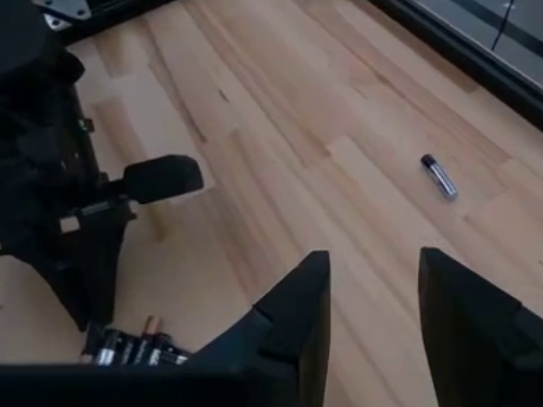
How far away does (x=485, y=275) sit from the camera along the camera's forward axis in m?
0.296

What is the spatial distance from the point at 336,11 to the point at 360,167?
230 millimetres

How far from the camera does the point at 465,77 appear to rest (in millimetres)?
405

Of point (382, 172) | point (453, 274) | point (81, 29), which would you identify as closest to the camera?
point (453, 274)

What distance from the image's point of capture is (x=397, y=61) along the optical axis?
1.428 feet

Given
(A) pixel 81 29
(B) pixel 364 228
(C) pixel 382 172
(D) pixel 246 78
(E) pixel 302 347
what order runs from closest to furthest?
1. (E) pixel 302 347
2. (B) pixel 364 228
3. (C) pixel 382 172
4. (D) pixel 246 78
5. (A) pixel 81 29

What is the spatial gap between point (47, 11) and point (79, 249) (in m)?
0.382

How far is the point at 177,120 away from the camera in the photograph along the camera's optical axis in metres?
0.448

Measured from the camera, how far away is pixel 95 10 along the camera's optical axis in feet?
1.865

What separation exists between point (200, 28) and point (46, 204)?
0.329 metres

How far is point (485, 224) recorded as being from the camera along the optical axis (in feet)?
1.041

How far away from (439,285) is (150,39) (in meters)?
0.532

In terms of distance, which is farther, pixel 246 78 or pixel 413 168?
pixel 246 78

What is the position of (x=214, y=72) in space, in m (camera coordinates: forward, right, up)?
(0.480, -0.059, 0.138)

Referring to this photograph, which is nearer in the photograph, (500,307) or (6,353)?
(500,307)

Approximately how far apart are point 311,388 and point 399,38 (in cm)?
44.9

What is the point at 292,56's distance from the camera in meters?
0.471

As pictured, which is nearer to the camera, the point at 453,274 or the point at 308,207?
the point at 453,274

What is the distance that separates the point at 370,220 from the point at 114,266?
0.191 metres

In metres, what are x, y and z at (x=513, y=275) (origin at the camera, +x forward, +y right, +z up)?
(0.292, 0.164, -0.049)

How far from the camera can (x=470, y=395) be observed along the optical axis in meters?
0.070

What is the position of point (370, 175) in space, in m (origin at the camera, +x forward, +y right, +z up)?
(0.364, 0.081, 0.023)

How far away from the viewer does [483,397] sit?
6.5 centimetres
